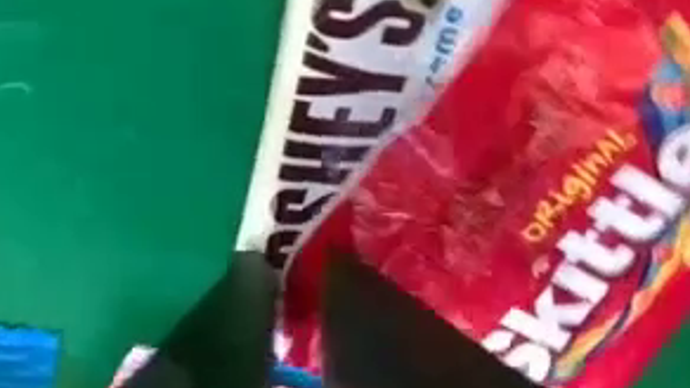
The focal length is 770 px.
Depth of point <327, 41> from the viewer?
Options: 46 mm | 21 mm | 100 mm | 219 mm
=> 100 mm
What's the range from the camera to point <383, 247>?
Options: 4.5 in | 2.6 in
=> 4.5 in
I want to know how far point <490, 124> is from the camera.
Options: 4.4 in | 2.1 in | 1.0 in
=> 4.4 in
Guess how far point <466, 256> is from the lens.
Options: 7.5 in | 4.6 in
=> 4.6 in
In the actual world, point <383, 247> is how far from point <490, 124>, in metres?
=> 0.023 m
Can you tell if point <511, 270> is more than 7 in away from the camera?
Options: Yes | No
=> No
